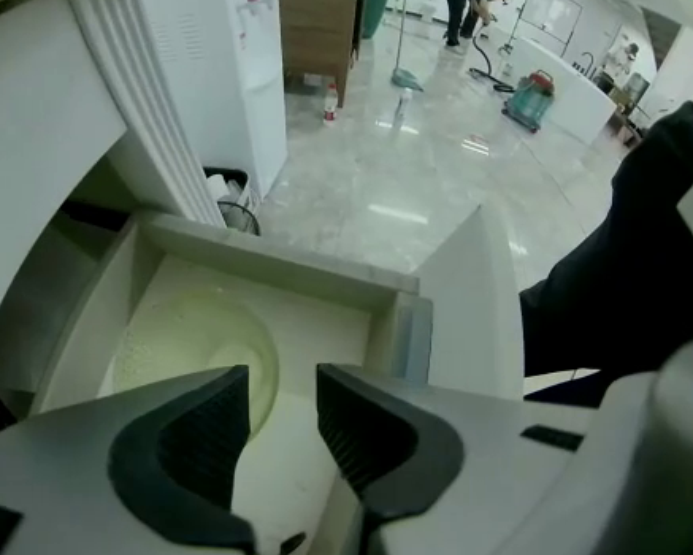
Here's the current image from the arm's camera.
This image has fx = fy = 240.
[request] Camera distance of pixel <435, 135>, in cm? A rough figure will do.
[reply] It's roughly 126 cm from the lens.
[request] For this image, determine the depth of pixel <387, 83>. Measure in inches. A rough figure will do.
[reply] 58 in or so.
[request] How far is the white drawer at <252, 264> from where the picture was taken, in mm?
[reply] Close to 167 mm.
